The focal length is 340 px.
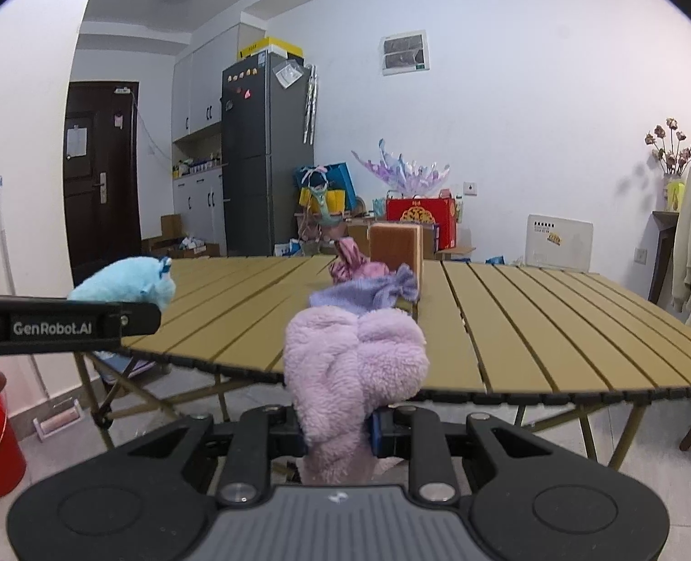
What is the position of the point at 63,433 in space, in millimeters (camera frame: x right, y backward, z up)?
(-951, -746, -483)

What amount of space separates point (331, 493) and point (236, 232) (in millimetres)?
2666

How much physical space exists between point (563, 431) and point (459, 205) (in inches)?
63.89

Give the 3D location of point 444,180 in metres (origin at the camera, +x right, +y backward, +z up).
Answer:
(0.661, -2.141, 0.682)

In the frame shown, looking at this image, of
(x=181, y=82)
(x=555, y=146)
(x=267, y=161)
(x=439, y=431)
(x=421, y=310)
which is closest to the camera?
(x=439, y=431)

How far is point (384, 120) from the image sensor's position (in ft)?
7.446

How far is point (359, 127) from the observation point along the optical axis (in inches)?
93.84

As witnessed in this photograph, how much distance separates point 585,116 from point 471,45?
0.883m

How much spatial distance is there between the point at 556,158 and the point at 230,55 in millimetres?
2818

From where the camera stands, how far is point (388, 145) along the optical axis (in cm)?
230.1

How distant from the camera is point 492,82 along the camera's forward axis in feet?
5.890

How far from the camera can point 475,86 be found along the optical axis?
1.863m

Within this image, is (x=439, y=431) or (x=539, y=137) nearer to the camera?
(x=439, y=431)

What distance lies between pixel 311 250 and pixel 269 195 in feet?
1.600

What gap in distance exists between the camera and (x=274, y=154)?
2.278 m

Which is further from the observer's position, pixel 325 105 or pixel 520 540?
pixel 325 105

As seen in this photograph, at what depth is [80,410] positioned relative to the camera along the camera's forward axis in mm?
840

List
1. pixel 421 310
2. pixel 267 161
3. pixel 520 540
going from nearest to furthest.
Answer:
pixel 520 540, pixel 421 310, pixel 267 161

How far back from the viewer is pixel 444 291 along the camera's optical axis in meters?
0.504

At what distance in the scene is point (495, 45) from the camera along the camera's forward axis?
169.8cm

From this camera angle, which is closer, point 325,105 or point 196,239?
point 325,105

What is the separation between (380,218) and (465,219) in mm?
576

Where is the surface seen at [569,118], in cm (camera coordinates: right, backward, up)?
(138.1, -158.6, 105.1)
